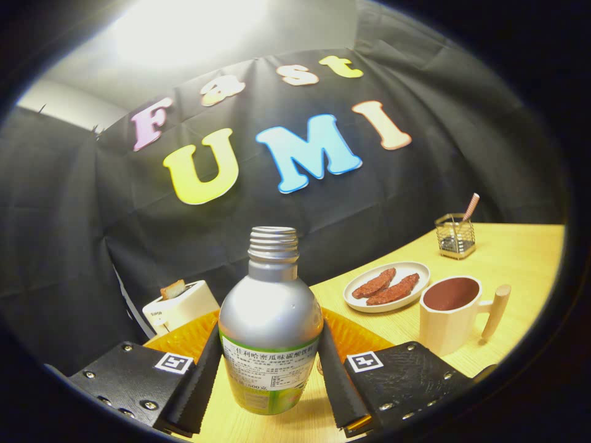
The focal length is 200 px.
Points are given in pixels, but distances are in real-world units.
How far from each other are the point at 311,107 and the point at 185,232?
2.483ft

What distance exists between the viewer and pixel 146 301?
0.650 m

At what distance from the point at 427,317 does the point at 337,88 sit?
997 mm

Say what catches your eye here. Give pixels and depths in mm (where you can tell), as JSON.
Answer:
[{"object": "white oval plate", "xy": [387, 287], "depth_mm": 416}, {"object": "silver aluminium bottle", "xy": [270, 332], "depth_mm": 84}, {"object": "cream faceted cup", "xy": [450, 320]}, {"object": "light wooden table", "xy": [518, 258]}, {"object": "small white toaster", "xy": [181, 304], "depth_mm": 335}, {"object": "orange ribbed coaster", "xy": [357, 338], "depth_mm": 91}]

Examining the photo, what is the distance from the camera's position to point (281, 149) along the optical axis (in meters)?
0.684

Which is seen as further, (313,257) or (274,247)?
(313,257)

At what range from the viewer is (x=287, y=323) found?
3.45 inches

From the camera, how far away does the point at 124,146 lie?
2.240 ft

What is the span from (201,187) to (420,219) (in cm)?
85.0

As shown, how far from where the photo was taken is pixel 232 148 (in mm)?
687

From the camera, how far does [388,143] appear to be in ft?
2.320

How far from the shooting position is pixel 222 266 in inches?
26.41

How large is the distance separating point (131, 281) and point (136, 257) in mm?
146

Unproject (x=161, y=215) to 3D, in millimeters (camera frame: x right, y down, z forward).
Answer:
(-518, -32, 664)

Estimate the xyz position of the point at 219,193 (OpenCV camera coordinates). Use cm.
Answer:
(-26.6, -11.6, 67.2)

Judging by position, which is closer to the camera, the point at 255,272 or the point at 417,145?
the point at 255,272

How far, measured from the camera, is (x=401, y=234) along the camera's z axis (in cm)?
68.9

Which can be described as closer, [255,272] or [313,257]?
[255,272]
